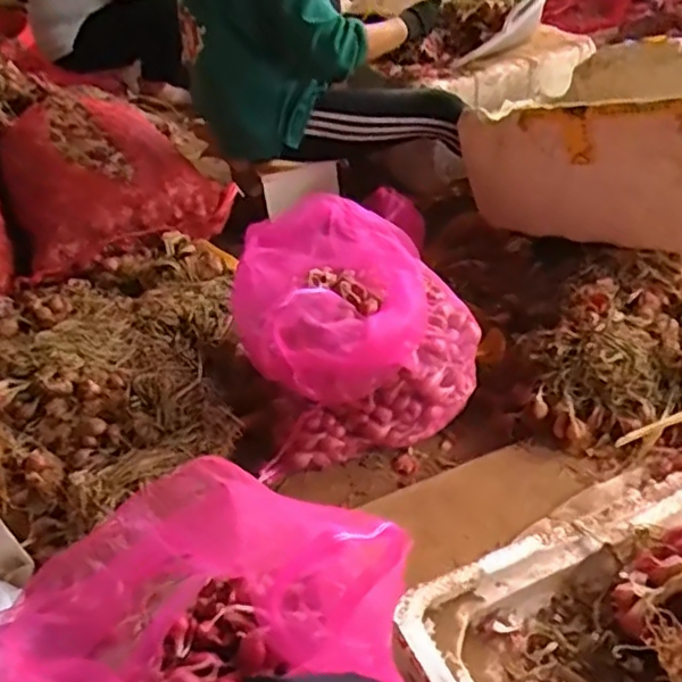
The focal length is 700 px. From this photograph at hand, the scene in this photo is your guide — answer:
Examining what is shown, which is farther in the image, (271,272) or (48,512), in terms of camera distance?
(271,272)

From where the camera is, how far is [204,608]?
0.73 metres

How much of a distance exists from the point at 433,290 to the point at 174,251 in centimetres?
54.8

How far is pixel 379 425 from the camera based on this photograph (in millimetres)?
1065

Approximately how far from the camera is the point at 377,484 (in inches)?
43.08

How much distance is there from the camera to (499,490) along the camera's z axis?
3.426 feet

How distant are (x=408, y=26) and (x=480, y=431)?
0.95 meters

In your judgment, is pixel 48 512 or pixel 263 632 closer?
pixel 263 632

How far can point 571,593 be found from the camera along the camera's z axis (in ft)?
1.51

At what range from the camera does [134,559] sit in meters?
0.73

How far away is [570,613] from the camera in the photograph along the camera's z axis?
45.3 cm

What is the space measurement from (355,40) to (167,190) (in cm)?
48.7

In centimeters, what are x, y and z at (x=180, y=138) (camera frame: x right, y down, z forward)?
(-47.5, -59.9, 207.4)

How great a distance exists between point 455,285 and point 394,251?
396 mm

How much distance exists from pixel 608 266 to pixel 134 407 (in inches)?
34.56

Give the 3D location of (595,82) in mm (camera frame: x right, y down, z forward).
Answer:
(595, -606, 1646)

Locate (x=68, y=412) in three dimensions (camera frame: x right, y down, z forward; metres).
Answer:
(-0.406, 0.106, 1.047)

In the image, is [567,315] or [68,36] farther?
[68,36]

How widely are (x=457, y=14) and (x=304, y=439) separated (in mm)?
1252

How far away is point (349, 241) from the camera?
111.7cm

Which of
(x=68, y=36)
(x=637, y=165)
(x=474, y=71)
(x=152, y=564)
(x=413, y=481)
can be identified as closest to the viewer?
(x=152, y=564)

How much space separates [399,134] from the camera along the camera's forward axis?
1.59m

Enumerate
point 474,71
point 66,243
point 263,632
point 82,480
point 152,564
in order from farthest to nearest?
point 474,71 → point 66,243 → point 82,480 → point 152,564 → point 263,632
